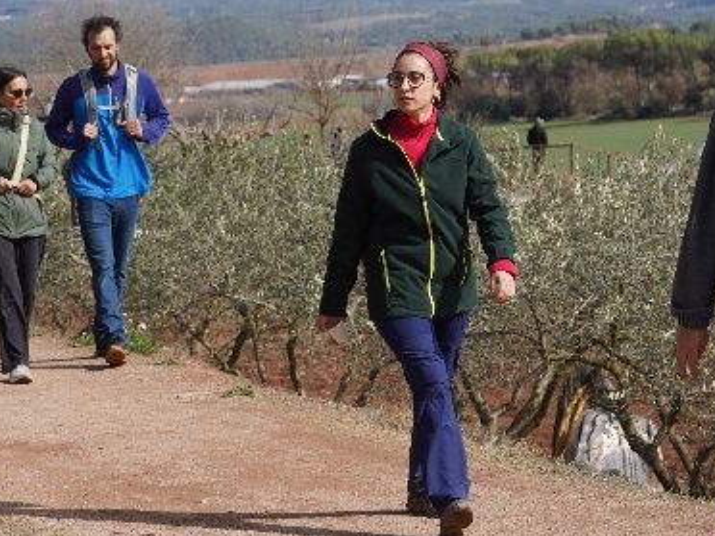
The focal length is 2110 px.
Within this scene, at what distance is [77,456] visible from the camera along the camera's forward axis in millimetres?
10794

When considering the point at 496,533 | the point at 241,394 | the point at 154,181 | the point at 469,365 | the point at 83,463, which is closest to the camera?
the point at 496,533

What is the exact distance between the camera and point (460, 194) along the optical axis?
8.49 meters

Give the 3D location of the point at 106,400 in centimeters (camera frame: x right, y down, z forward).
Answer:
(-150, 80, 1262)

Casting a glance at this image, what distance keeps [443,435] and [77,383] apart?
5.28m

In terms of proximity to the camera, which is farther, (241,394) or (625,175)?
(625,175)

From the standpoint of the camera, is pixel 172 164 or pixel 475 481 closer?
pixel 475 481

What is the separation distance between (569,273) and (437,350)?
24.0 feet

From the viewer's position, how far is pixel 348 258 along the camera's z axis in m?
8.55

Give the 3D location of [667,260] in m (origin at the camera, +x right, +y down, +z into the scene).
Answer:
(2.30, -0.06, 15.89)

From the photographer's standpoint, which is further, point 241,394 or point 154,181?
point 154,181

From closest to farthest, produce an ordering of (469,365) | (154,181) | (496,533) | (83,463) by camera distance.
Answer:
(496,533)
(83,463)
(469,365)
(154,181)

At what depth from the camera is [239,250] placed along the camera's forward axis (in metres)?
17.9

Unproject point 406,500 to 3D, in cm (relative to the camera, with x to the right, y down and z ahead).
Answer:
(22, 103, 946)

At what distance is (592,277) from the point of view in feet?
51.6

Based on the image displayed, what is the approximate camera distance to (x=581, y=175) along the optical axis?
18990 millimetres

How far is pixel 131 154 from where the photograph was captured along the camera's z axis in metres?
13.2

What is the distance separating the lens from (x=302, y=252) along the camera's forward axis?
57.6 ft

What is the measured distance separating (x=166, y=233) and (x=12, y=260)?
6013 millimetres

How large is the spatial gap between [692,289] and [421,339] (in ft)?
5.21

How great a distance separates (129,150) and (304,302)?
460 centimetres

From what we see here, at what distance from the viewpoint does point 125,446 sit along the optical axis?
1106 centimetres

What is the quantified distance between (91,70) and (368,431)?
10.0 ft
